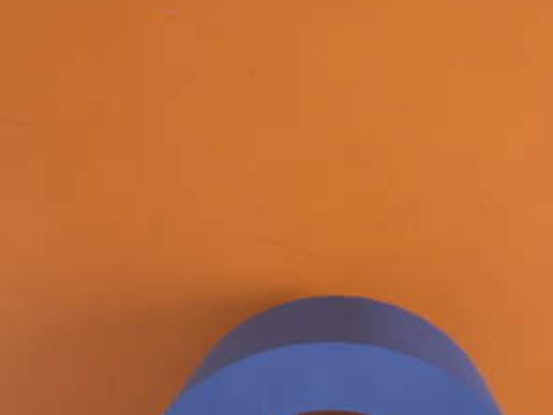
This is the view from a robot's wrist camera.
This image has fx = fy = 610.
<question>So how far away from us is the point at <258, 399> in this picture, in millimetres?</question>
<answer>The depth is 151 mm.</answer>
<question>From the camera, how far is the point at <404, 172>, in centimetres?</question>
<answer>About 18.8 cm.</answer>
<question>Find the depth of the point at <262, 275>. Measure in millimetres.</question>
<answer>197 mm, roughly.</answer>
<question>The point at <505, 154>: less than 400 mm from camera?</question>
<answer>yep</answer>
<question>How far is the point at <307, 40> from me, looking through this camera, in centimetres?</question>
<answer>Roughly 18.8 cm from the viewpoint.</answer>
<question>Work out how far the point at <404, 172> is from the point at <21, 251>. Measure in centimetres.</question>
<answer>Approximately 12.4 cm.</answer>
